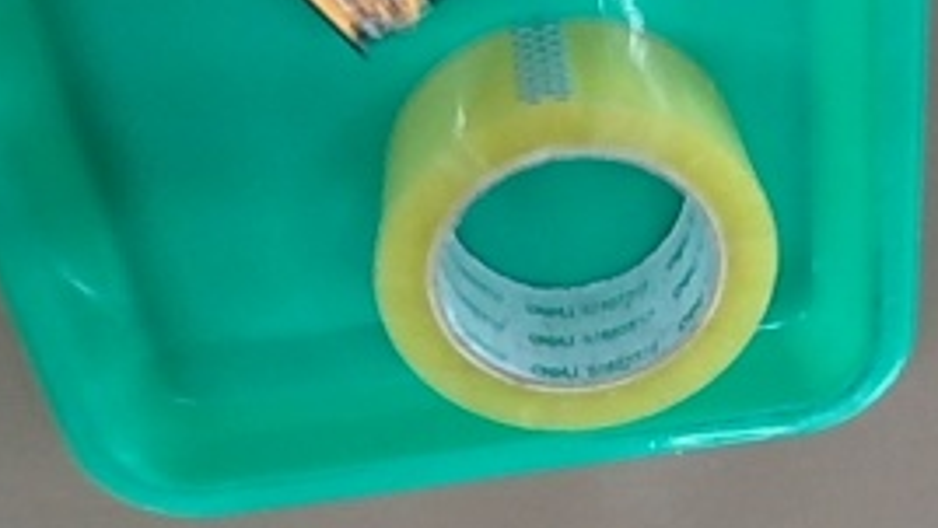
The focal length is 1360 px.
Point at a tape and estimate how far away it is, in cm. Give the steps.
Pixel: (533, 354)
Edge pixels: (575, 22), (575, 428)
Size in the image = 428 - 22 = 406 px
Actual size ≈ 11.8 cm
Distance from the camera = focal length * actual size / size in the image = 1360 * 11.8 / 406 = 39.5 cm
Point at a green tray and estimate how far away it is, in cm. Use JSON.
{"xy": [159, 131], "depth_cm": 39.1}
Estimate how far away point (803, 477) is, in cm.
49.2
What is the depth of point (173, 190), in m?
0.402
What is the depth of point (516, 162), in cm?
35.0
